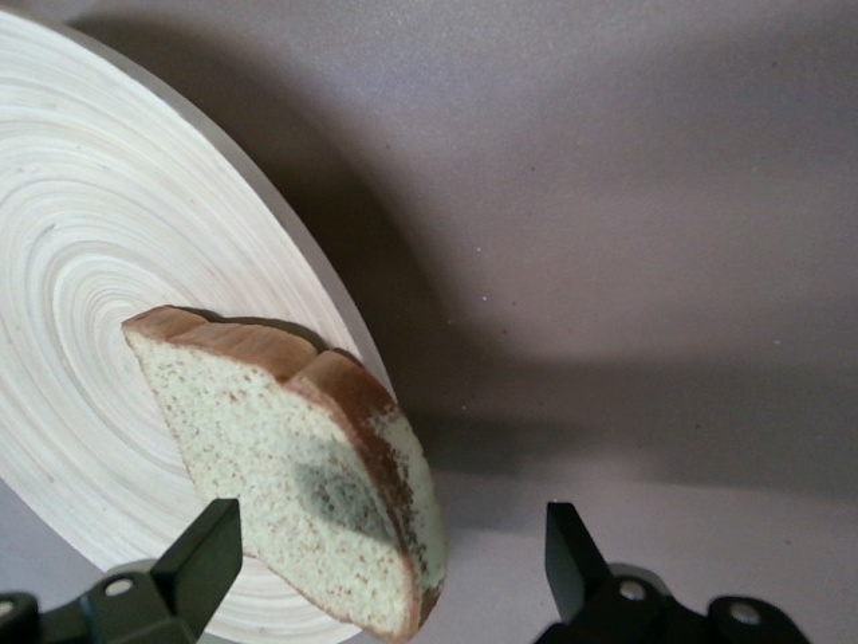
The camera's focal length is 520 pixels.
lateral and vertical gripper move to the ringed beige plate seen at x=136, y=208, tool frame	left by 96 millimetres, up by 98 millimetres
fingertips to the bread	44 millimetres
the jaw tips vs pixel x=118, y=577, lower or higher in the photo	higher
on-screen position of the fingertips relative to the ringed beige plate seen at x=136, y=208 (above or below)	below
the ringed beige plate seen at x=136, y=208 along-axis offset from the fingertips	35 millimetres
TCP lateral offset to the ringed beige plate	left by 96 millimetres
